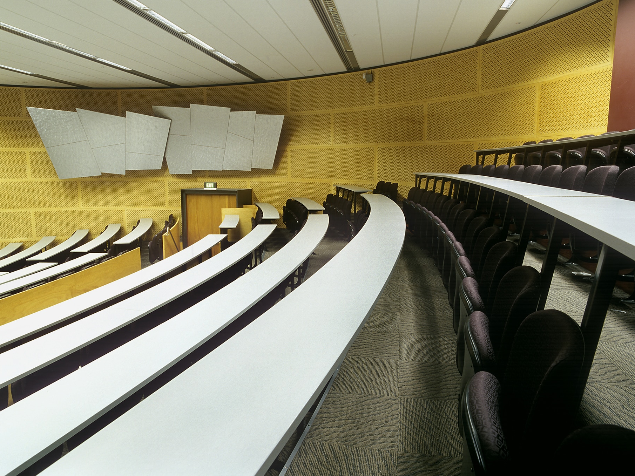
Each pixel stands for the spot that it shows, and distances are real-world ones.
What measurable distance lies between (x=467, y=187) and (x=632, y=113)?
1.44 meters

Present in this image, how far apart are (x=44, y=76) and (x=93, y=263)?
4.04 m

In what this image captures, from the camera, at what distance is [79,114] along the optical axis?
609 centimetres

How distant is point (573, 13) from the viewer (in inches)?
132

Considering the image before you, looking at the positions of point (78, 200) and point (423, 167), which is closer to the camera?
point (423, 167)

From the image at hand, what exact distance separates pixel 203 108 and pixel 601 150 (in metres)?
5.62

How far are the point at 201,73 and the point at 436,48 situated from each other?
3451 mm

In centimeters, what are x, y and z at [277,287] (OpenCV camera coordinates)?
(-20, 25, 183)

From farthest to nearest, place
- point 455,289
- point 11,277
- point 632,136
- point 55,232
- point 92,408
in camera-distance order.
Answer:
1. point 55,232
2. point 11,277
3. point 632,136
4. point 455,289
5. point 92,408

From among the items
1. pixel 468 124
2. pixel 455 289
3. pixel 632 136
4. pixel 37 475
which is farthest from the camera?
pixel 468 124

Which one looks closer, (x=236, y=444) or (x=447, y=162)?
(x=236, y=444)

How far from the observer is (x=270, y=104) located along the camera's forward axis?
240 inches

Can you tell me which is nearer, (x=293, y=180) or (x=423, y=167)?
(x=423, y=167)

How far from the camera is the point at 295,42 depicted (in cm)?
421

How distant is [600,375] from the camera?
105cm

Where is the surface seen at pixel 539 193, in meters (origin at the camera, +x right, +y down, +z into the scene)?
(0.69, -0.14, 1.11)

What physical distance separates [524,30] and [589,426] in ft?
15.1

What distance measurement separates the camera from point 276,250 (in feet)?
13.1

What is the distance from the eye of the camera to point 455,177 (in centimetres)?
219

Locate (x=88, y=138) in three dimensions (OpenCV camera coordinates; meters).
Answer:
(-3.90, -1.70, 6.19)

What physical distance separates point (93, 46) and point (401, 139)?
13.3 ft

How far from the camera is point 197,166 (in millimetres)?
6361

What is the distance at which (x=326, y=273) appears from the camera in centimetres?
112
